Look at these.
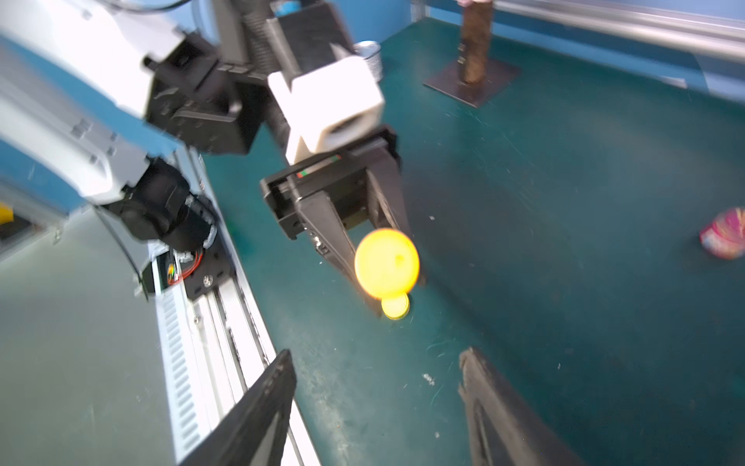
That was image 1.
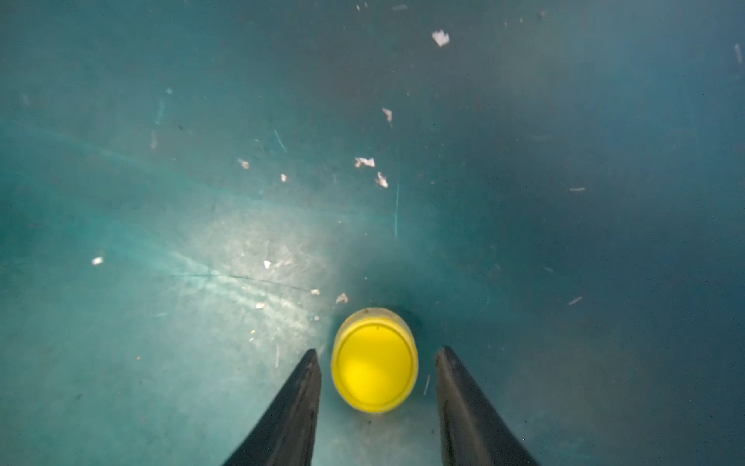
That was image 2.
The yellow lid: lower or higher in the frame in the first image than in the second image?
higher
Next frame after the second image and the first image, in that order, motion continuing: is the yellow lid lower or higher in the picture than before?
higher
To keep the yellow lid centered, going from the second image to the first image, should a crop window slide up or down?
up
